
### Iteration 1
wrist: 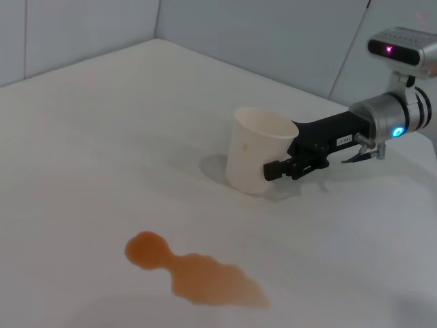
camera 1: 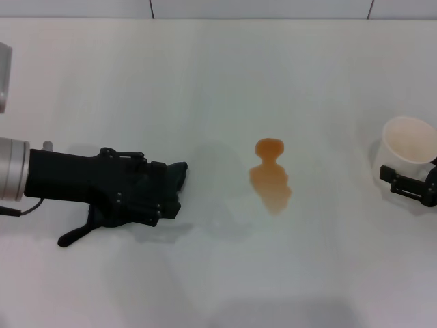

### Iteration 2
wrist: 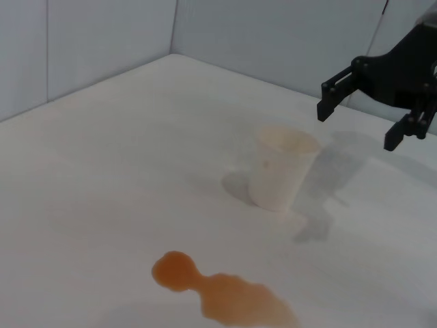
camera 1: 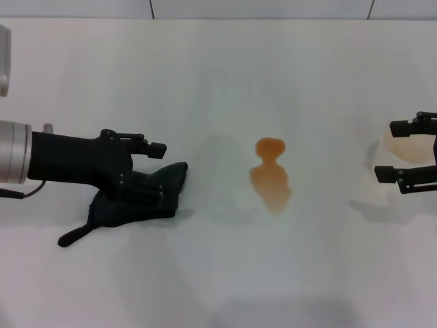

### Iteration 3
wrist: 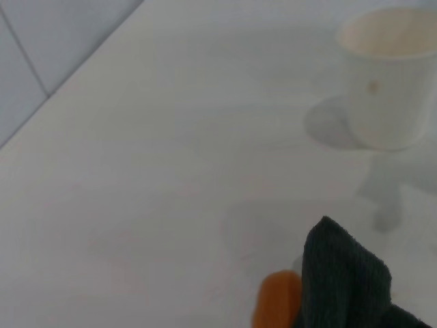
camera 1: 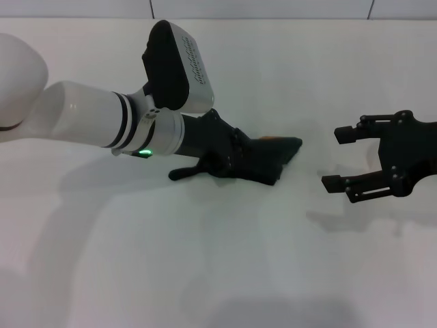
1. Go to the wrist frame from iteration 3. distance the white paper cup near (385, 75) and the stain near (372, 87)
12 millimeters
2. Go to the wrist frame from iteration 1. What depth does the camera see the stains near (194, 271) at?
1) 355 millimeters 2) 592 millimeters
1) 355 millimeters
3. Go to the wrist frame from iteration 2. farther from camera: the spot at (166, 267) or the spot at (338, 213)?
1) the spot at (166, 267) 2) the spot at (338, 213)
2) the spot at (338, 213)
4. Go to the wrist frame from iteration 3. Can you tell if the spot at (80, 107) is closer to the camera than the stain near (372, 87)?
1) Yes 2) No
2) No
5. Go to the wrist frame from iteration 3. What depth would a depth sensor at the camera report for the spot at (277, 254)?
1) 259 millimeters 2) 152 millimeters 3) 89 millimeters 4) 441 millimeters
1) 259 millimeters
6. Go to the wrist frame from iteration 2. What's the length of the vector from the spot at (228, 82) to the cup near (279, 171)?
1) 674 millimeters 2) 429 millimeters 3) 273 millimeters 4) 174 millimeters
2) 429 millimeters
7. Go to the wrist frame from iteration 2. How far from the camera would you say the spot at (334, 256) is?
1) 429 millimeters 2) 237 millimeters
1) 429 millimeters
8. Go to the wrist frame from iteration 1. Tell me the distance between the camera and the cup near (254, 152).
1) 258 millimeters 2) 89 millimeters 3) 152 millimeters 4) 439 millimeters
4) 439 millimeters
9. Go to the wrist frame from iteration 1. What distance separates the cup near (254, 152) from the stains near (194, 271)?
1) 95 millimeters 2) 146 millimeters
2) 146 millimeters
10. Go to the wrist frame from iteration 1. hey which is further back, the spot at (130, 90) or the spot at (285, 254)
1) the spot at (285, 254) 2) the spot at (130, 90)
2) the spot at (130, 90)
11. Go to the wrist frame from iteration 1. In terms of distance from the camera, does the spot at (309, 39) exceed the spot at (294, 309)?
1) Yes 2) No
1) Yes
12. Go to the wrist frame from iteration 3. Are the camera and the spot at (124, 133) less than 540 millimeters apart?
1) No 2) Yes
2) Yes
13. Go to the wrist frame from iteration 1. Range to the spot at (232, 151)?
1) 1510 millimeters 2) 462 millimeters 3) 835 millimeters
2) 462 millimeters
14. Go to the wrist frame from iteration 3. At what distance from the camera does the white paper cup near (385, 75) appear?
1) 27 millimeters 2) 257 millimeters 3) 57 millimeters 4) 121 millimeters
2) 257 millimeters
